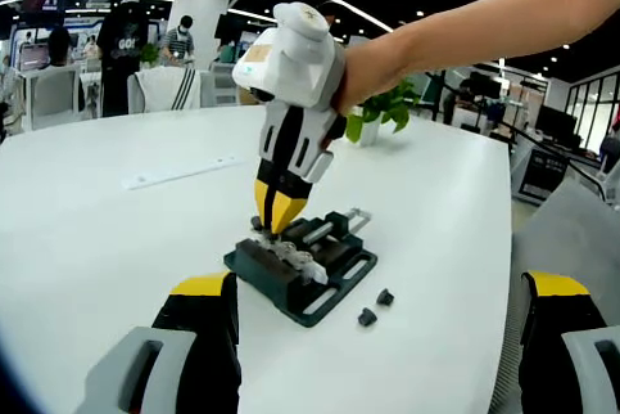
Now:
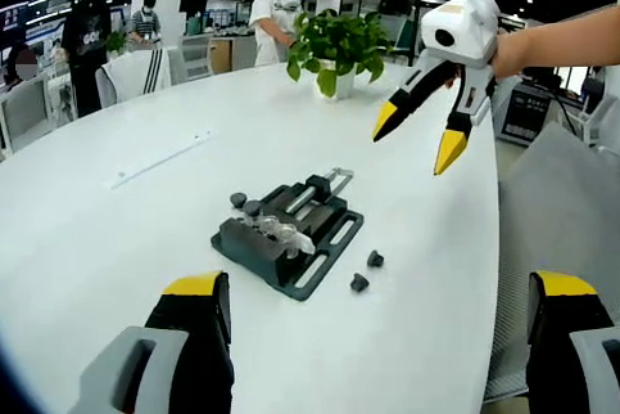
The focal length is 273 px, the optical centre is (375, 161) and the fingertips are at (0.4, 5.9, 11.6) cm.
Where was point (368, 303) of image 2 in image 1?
[374, 337]
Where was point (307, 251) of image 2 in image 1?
[319, 280]
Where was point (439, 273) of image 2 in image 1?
[447, 315]
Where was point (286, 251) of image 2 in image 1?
[299, 277]
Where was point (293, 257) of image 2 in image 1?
[305, 285]
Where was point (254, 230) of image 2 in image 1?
[270, 254]
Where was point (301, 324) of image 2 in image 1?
[307, 349]
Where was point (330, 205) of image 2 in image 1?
[346, 241]
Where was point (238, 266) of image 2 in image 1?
[248, 286]
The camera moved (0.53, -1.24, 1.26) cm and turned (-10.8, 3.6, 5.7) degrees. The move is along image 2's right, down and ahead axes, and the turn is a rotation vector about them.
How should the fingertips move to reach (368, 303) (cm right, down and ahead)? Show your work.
In image 1: (374, 337)
Lens distortion: too large to triangulate
Estimated depth: about 23.9 cm
Right of the camera: about -0.7 cm
Down from the camera: about 13.8 cm
Offset = (right, down, depth) - fingertips = (-0.7, 13.8, 23.9) - (0.4, 5.9, 11.6) = (-1.1, 7.9, 12.3) cm
Would closing now pinch that exact spot? no
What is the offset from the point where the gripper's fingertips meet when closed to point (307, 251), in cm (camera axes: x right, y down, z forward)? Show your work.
In image 1: (319, 280)
Lens distortion: too large to triangulate
Estimated depth: about 25.2 cm
Right of the camera: about -6.7 cm
Down from the camera: about 8.9 cm
Offset = (right, down, depth) - fingertips = (-6.7, 8.9, 25.2) - (0.4, 5.9, 11.6) = (-7.1, 3.0, 13.6) cm
Would closing now pinch that exact spot? no
